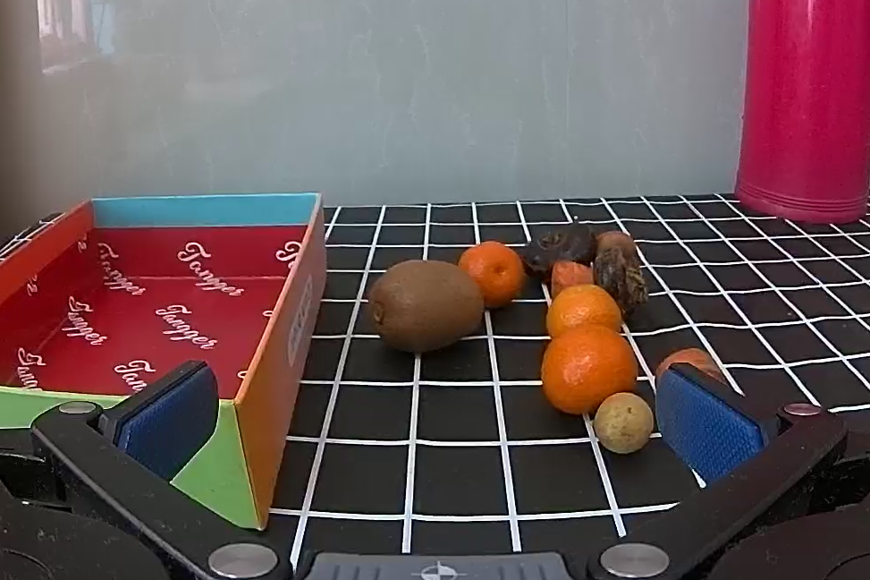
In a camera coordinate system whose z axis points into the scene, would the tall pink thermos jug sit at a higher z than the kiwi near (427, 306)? yes
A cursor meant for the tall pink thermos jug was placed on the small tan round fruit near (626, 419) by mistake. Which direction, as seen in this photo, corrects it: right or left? right
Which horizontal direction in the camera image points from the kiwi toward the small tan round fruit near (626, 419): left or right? right
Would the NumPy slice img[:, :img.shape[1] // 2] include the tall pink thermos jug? no
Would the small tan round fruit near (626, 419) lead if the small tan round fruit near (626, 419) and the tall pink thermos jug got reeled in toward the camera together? yes
